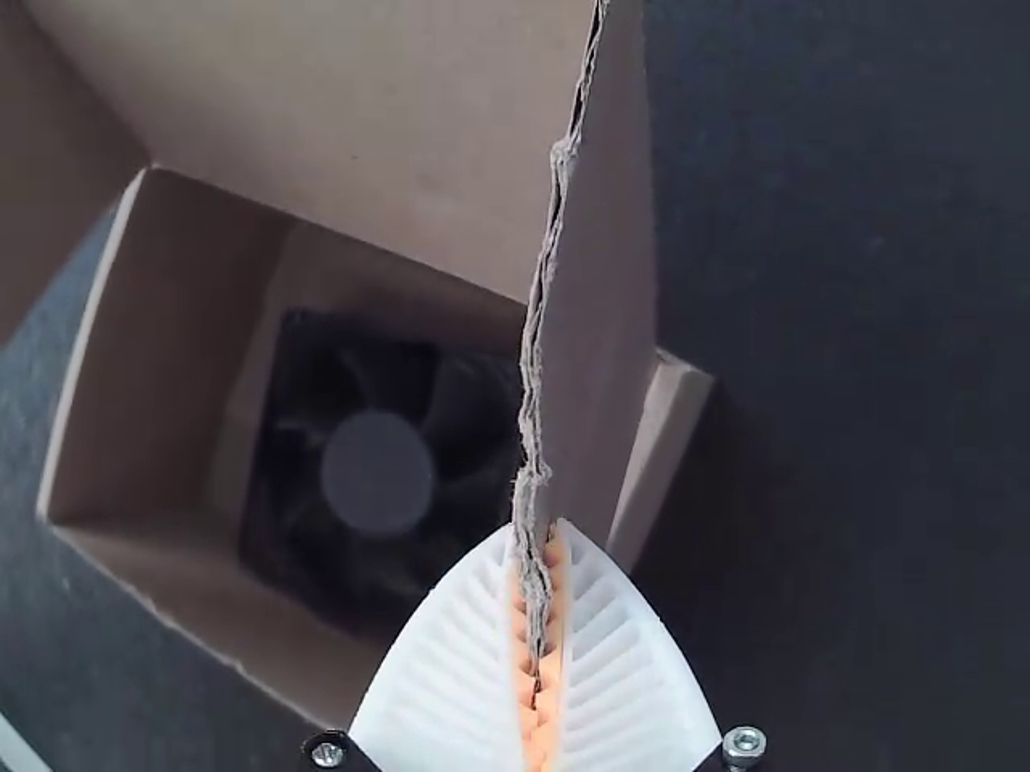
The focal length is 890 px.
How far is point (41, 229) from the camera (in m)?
0.210
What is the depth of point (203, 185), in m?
0.269
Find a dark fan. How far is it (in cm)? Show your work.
Location: (388, 457)
Opposite edges: (353, 630), (411, 341)
Size in the image = √((411 − 353)² + (630 − 341)²) = 295 px
True size ≈ 10.1 cm
Depth = focal length × true size ÷ size in the image = 890 × 10.1 ÷ 295 = 30.5 cm
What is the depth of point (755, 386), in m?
0.278
